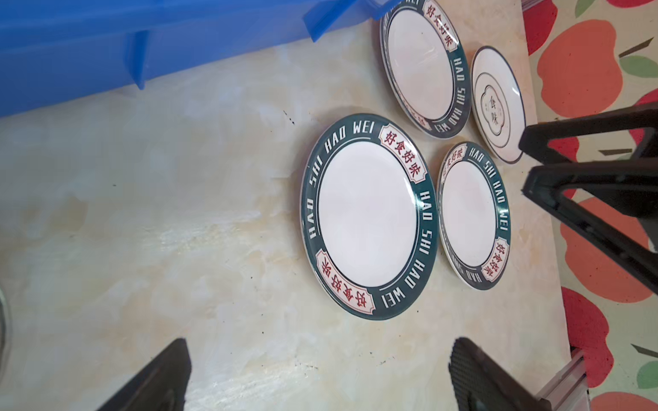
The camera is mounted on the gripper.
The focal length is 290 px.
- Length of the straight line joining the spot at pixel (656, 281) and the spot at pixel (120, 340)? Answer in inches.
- Approx. 10.5 inches
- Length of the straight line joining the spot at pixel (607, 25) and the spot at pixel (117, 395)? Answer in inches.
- Approx. 34.0 inches
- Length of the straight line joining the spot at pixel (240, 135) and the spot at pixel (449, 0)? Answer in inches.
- Approx. 16.3 inches
